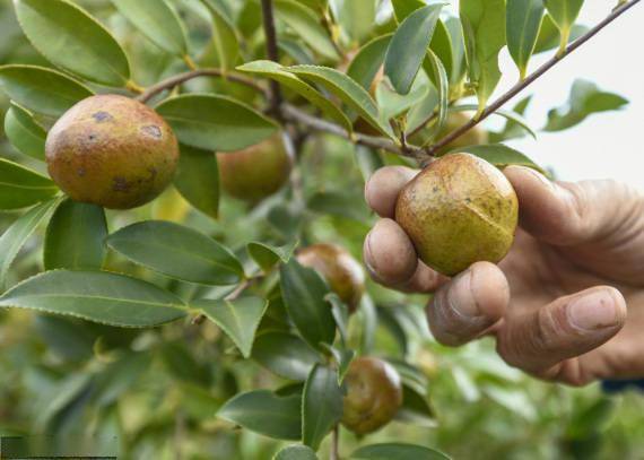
The breadth of the yellow-green fruit seen at (112, 153) is about 4.1 cm.
Judging from the image, the green leaf seen at (177, 252) is about 4.5 cm long.
To fit around the green leaf seen at (177, 252), the fingers should spread 1.7 cm.
